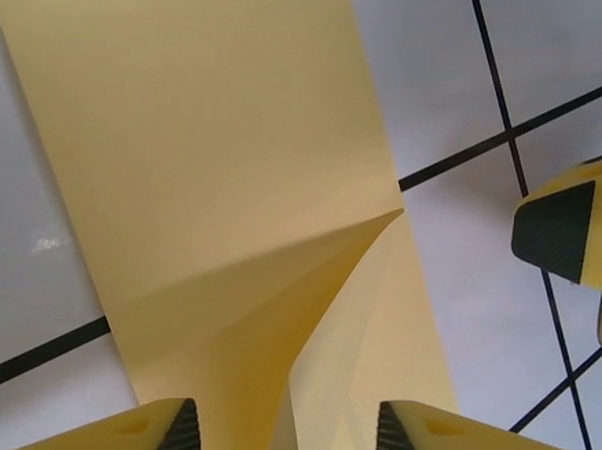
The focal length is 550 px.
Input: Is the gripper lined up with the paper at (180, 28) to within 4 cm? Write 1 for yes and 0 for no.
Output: 0
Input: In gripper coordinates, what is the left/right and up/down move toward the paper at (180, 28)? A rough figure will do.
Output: 3 cm to the left, 6 cm up
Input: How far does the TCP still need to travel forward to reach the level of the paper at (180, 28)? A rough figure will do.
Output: 7 cm
